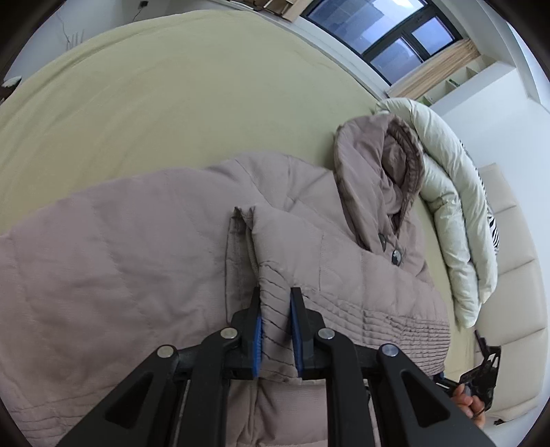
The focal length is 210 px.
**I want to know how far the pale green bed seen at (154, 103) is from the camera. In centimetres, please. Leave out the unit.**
18.2

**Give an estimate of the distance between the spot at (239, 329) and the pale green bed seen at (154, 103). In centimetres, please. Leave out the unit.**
25.7

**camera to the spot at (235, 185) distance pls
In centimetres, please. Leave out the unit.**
17.4

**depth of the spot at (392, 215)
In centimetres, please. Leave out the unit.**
32.9

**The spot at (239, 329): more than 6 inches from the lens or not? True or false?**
False

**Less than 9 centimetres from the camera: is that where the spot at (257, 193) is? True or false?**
False

